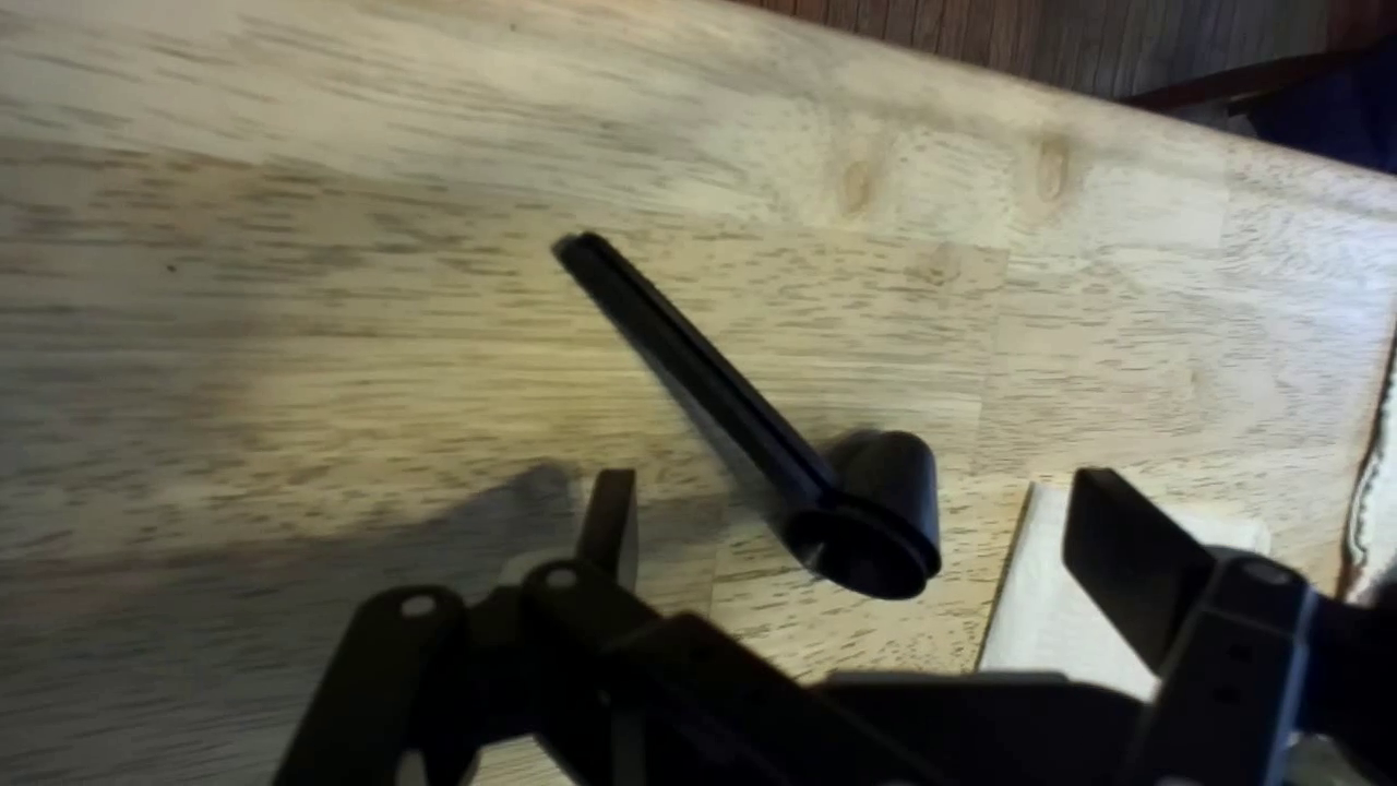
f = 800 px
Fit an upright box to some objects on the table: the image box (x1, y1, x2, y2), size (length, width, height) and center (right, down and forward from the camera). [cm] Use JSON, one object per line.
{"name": "black plastic scoop", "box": [553, 234, 941, 599], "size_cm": [10.2, 3.8, 3.1], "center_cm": [1.2, 0.9, 16.5]}

